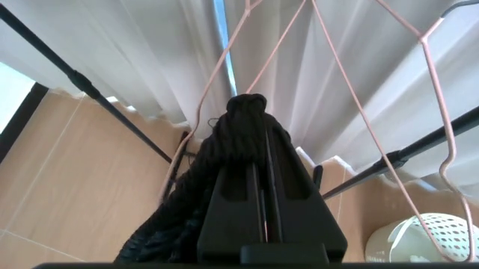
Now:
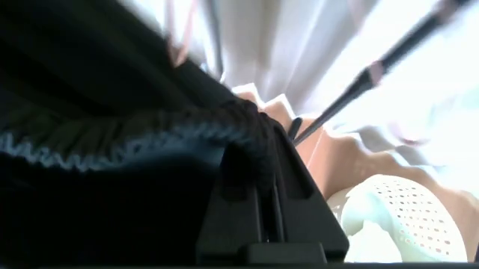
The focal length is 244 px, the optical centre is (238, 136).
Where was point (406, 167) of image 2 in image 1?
[435, 193]
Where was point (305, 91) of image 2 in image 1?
[323, 144]
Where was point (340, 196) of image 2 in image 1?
[381, 238]
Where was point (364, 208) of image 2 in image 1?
[406, 243]
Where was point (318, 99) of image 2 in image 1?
[336, 149]
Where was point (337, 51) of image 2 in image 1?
[348, 117]
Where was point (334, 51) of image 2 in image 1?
[345, 116]
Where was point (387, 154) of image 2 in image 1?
[413, 183]
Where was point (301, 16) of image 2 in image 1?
[310, 94]
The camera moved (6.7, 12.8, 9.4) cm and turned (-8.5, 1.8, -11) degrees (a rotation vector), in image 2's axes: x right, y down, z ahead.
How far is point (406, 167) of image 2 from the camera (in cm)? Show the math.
Match in image 1: (435, 193)
Lens distortion: small
Without the rotation = (435, 193) rotated by (8.5, -1.8, 11) degrees = (406, 189)
Parallax in y = 189 - 167 = 22 px
Pixels from centre = 189 - 136 = 53 px
Depth = (focal length * move down - pixels from centre * move ahead) / parallax = (244 * 12.8 - 53 * 9.4) / 22 = (3123.2 - 498.2) / 22 = 2625 / 22 = 119.3 cm
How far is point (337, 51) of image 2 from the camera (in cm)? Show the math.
Match in image 1: (348, 117)
Lens distortion: small
Without the rotation = (348, 117) rotated by (8.5, -1.8, 11) degrees = (346, 102)
Parallax in y = 102 - 51 = 51 px
Pixels from centre = 102 - 136 = -34 px
Depth = (focal length * move down - pixels from centre * move ahead) / parallax = (244 * 12.8 - (-34) * 9.4) / 51 = (3123.2 - (-319.6)) / 51 = 3442.8 / 51 = 67.5 cm
